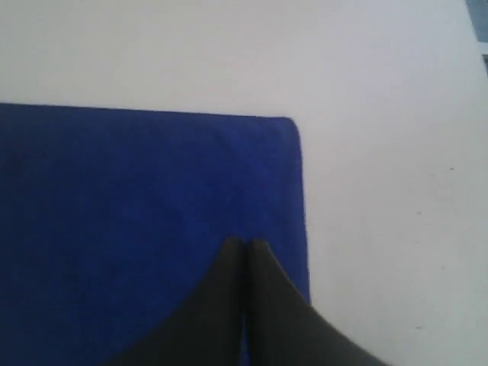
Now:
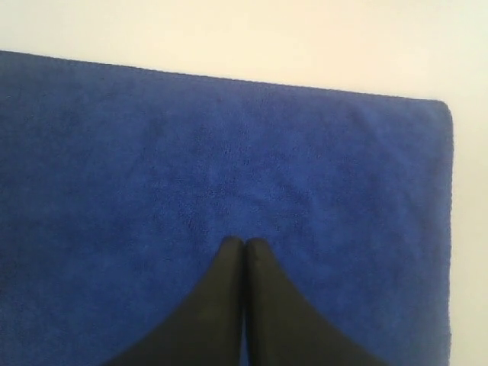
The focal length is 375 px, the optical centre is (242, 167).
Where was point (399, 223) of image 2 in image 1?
[261, 224]
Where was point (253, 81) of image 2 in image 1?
[121, 109]
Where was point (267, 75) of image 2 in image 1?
[134, 102]
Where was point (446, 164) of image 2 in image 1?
[296, 169]
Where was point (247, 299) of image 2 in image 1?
on the gripper
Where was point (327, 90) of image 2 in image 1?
[191, 113]
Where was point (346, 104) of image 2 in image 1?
[209, 125]
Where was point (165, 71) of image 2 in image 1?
[27, 104]
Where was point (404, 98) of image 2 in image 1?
[258, 117]
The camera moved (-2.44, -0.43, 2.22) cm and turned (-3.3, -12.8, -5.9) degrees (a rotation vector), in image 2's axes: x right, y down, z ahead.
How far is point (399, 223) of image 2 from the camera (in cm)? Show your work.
In image 1: (261, 224)
Lens distortion: small
Without the rotation = (261, 224) rotated by (3.3, 12.8, 5.9) degrees = (342, 210)
Shift in x = 342 - 399 = -57 px
Pixels from centre = 342 - 242 = 100 px
Depth = (focal length · move right - pixels from centre · move ahead) / shift = (375 · (-2.44) - 100 · 2.22) / (-57) = (-915 - 222) / (-57) = -1137 / (-57) = 19.9 cm
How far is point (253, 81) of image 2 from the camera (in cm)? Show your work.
In image 1: (121, 109)
Lens distortion: small
Without the rotation = (121, 109) rotated by (3.3, 12.8, 5.9) degrees = (215, 82)
Shift in x = 215 - 253 = -38 px
Pixels from centre = 215 - 242 = -27 px
Depth = (focal length · move right - pixels from centre · move ahead) / shift = (375 · (-2.44) - (-27) · 2.22) / (-38) = (-915 - (-59.94)) / (-38) = -855.06 / (-38) = 22.5 cm
